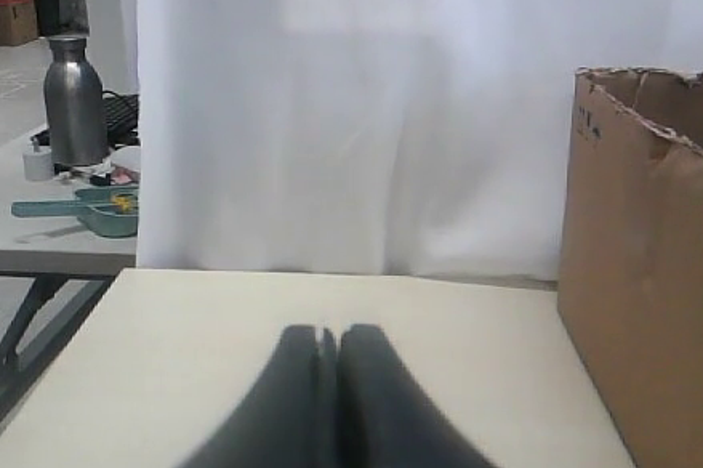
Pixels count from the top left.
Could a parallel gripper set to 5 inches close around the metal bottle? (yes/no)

Yes.

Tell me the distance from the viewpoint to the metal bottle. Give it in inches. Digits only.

34.8

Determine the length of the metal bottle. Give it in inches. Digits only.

5.9

